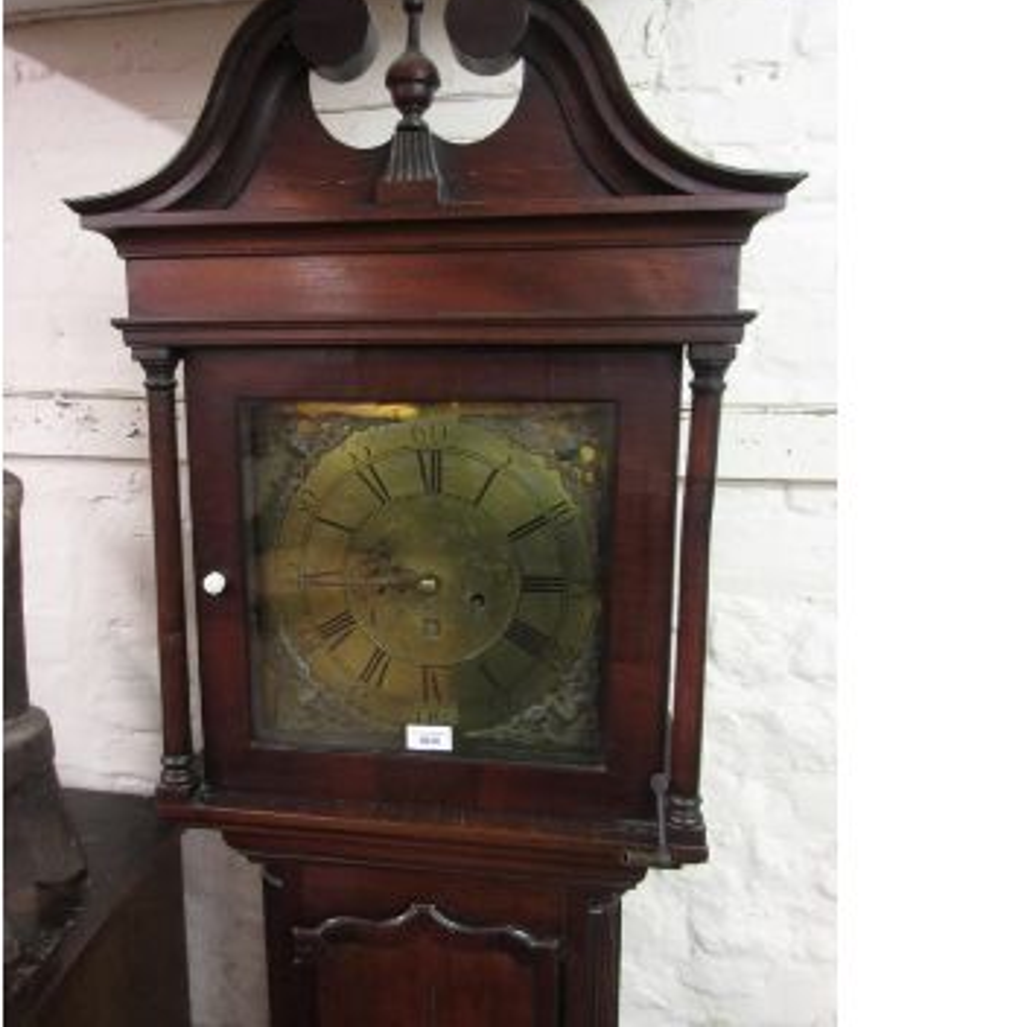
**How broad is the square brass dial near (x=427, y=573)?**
Approximately 12.5 inches.

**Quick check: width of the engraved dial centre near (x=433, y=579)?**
Approximately 6.0 inches.

